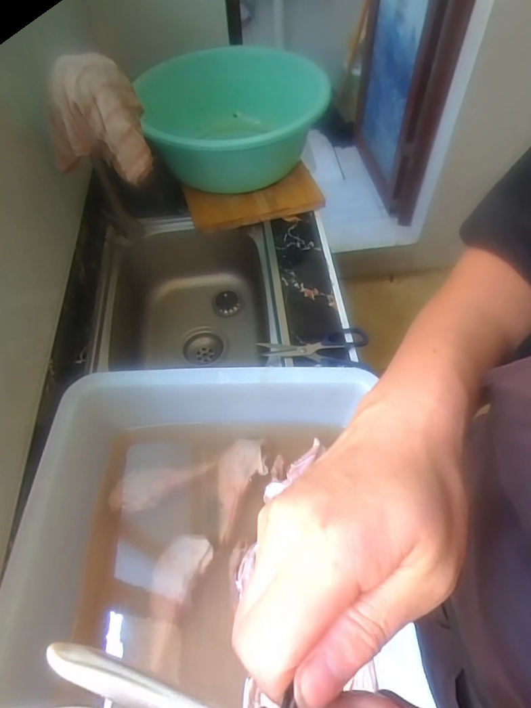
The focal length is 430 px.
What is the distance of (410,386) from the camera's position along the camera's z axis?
220mm

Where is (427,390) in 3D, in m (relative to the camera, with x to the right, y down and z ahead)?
(0.080, 0.018, 0.214)

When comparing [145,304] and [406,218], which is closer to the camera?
[145,304]

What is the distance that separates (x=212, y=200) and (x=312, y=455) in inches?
24.80

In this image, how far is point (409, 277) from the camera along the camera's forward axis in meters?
1.985

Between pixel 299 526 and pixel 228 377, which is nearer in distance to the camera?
pixel 299 526

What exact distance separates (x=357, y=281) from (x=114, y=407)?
1578 millimetres

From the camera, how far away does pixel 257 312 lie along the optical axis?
1068 millimetres

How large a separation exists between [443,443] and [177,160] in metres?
0.837

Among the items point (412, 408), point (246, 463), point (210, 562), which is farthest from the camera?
point (246, 463)

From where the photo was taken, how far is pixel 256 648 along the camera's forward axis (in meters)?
0.143

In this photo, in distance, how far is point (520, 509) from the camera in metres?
0.211

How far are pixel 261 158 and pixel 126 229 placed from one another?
30.9 cm

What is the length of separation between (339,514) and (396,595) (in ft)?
0.109

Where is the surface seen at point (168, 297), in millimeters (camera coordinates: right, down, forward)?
(-227, -132, 1012)

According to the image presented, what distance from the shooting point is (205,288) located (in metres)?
1.025

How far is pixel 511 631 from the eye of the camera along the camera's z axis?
22.7 centimetres

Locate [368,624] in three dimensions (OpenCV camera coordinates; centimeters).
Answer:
(3.5, 9.2, 14.8)

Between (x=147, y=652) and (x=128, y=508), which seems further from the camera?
(x=128, y=508)

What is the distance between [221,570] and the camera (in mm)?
513

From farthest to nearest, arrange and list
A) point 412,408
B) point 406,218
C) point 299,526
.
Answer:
point 406,218
point 412,408
point 299,526

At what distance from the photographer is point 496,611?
0.235 m

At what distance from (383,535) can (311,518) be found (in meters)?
0.025
